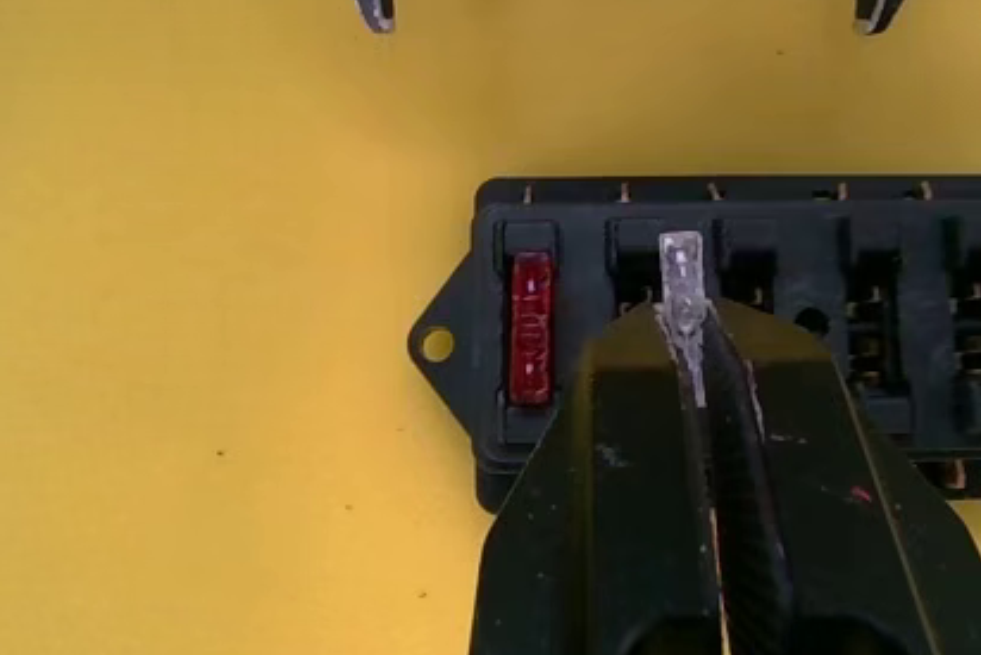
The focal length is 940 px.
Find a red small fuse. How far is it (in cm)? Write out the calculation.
Pixel: (534, 325)
Endpoints: (529, 406), (532, 253)
Apparent span = √((532 − 529)² + (406 − 253)²) = 153 px
True span ≈ 2.1 cm
Depth = focal length × true span ÷ apparent span = 940 × 2.1 ÷ 153 = 12.9 cm
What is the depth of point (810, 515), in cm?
6.3
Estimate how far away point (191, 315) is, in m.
0.152
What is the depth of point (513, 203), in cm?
14.6
